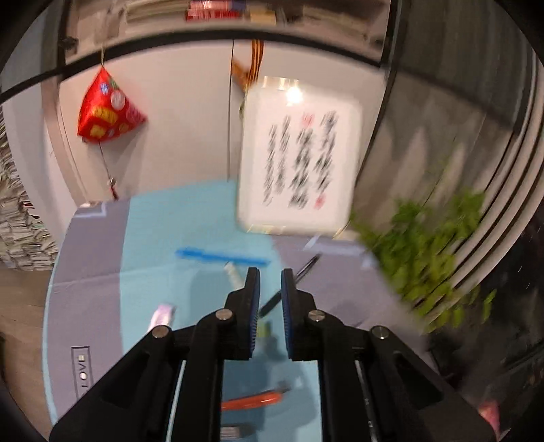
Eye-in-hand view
How far does the black pen located at column 308, row 267 sit from the spot at pixel column 248, row 122? (in cm) Number only.
24.0

How far is the black pen located at column 308, row 267 from where the picture was taken? (in cm) Number only.
31.1

The blue pen located at column 221, row 257 from the teal mat located at column 153, row 238, distance? (in cm) Number only.
12.9

Tell me how far into the scene the spot at pixel column 248, row 122 sits, measured from the camera. (in cm) Number only.
29.1

